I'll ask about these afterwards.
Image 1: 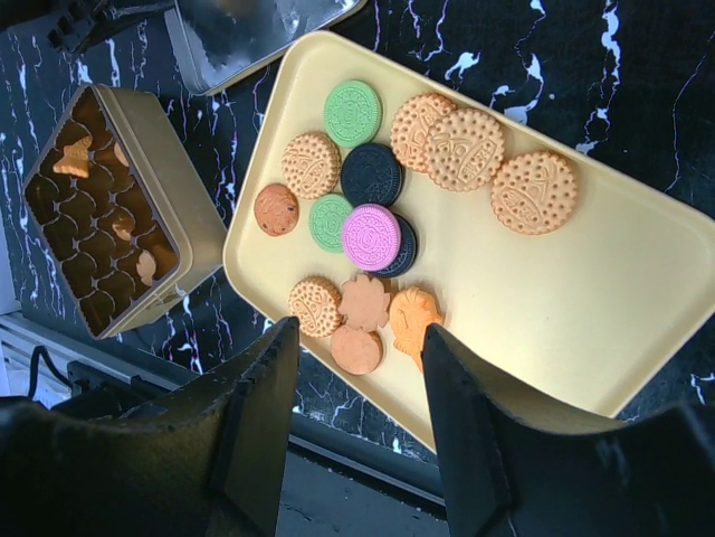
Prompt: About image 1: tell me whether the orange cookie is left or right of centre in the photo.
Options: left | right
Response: right

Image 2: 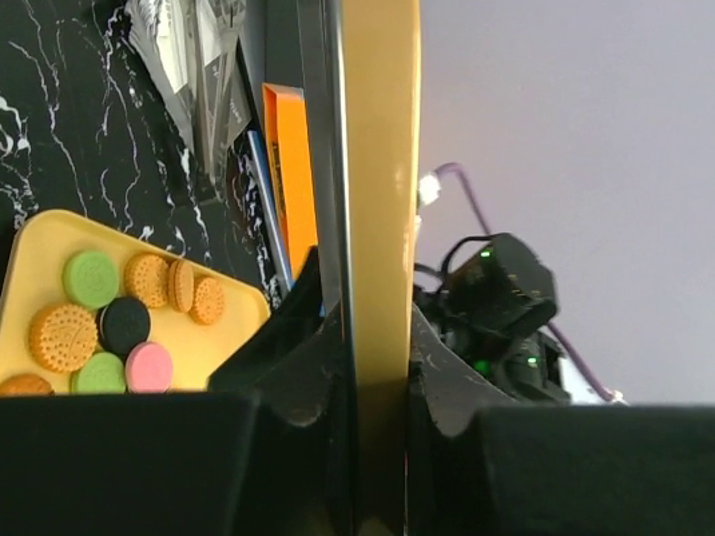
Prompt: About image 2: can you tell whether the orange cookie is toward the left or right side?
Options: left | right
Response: left

